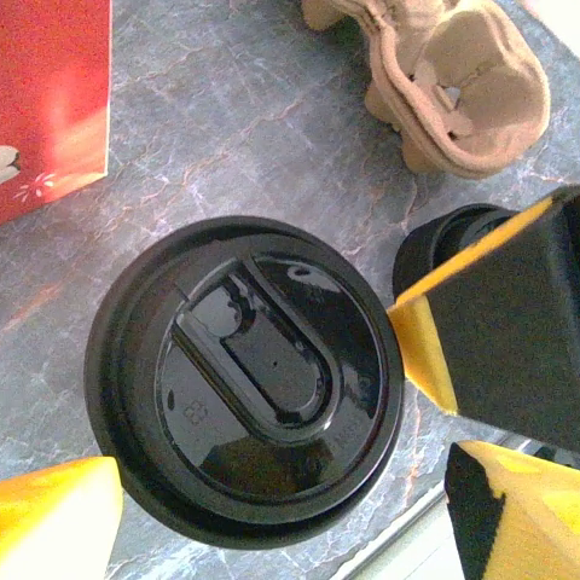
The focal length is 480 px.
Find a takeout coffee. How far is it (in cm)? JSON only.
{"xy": [245, 381], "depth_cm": 12.1}
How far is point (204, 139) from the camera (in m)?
0.256
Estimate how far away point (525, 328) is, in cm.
11.2
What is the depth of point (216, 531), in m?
0.116
